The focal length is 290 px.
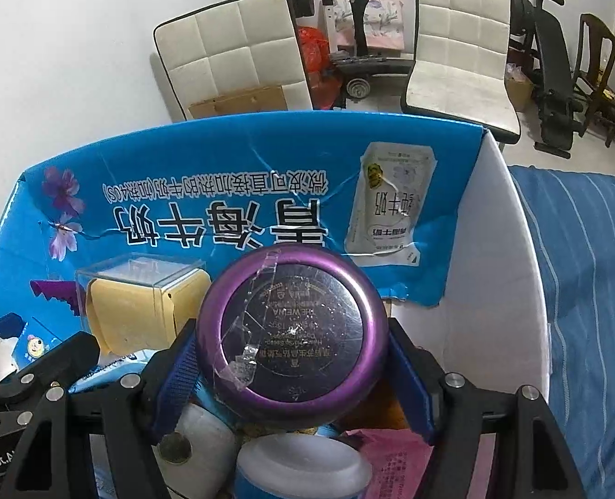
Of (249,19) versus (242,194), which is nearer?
(242,194)

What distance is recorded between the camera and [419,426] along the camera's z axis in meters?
0.069

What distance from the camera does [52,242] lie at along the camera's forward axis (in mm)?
163

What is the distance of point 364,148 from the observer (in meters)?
0.126

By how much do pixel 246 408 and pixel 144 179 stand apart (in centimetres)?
12.7

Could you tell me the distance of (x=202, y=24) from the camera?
0.511 metres

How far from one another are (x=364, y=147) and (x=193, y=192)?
0.299ft

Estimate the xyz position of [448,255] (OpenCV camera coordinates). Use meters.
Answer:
(0.087, 0.004, 0.159)

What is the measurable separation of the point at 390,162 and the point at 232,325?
10.3 cm

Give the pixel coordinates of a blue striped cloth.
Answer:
(593, 305)

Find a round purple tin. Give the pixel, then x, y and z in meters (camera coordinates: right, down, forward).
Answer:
(291, 333), at (-0.006, 0.031, 0.100)

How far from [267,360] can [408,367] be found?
0.163ft

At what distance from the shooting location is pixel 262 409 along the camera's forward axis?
0.088 meters

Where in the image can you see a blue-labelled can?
(293, 485)

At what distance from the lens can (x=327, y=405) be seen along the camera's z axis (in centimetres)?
8.9

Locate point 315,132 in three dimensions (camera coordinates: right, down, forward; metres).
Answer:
(0.004, -0.053, 0.121)

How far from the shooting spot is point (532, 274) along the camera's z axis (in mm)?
89

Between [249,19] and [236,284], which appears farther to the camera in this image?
[249,19]

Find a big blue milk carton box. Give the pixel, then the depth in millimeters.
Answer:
[182,166], 130 millimeters

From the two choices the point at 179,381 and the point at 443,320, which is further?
the point at 443,320

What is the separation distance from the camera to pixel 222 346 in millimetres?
97
